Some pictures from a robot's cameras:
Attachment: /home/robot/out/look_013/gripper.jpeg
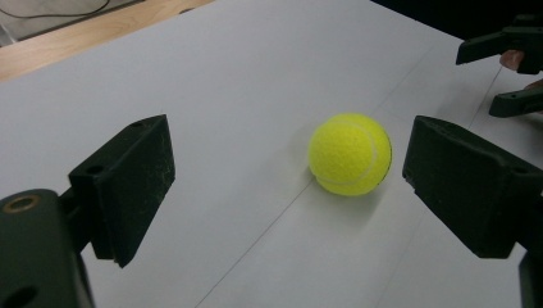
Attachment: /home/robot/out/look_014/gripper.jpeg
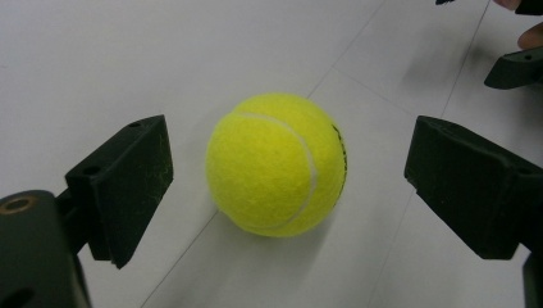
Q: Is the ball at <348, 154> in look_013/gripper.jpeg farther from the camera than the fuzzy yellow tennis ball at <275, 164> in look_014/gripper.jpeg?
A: yep
